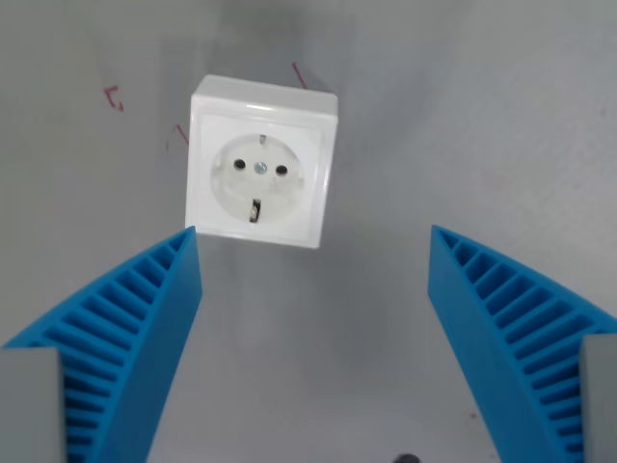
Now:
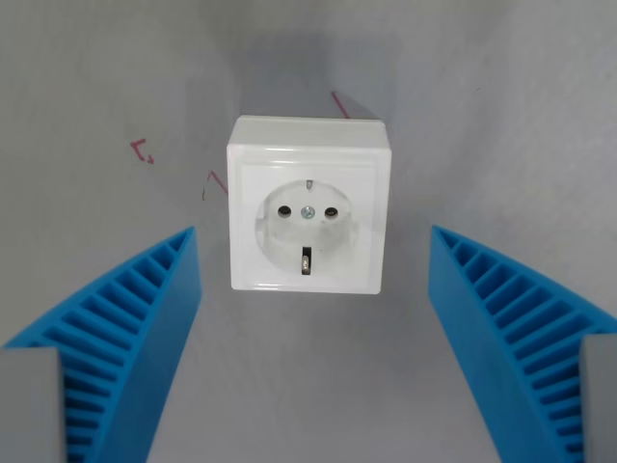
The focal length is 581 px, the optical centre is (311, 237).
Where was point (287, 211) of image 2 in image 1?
[242, 165]
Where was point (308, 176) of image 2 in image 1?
[262, 130]
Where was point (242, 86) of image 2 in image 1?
[212, 48]
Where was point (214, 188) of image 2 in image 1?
[178, 140]
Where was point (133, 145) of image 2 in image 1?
[106, 91]
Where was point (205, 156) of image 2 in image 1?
[172, 110]
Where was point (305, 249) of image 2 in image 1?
[255, 201]
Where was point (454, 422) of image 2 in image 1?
[380, 381]
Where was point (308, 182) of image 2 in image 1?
[262, 137]
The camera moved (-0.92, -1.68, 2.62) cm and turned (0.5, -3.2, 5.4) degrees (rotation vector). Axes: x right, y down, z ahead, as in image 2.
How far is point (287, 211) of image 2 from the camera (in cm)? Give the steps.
Same point in image 1: (242, 165)
Lens distortion: small
Without the rotation = (242, 165) rotated by (-0.5, 3.2, -5.4) degrees = (269, 176)
Disparity in y = 176 - 211 = -35 px
Pixels from centre = 176 - 237 = -61 px
Depth = (focal length * move down - pixels from centre * move ahead) / disparity = (581 * (-1.68) - (-61) * 2.62) / (-35) = (-976.08 - (-159.82)) / (-35) = -816.26 / (-35) = 23.3 cm
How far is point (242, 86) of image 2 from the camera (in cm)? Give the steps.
Same point in image 1: (212, 48)
Lens distortion: small
Without the rotation = (212, 48) rotated by (-0.5, 3.2, -5.4) degrees = (228, 64)
Disparity in y = 64 - 86 = -22 px
Pixels from centre = 64 - 237 = -173 px
Depth = (focal length * move down - pixels from centre * move ahead) / disparity = (581 * (-1.68) - (-173) * 2.62) / (-22) = (-976.08 - (-453.26)) / (-22) = -522.82 / (-22) = 23.8 cm
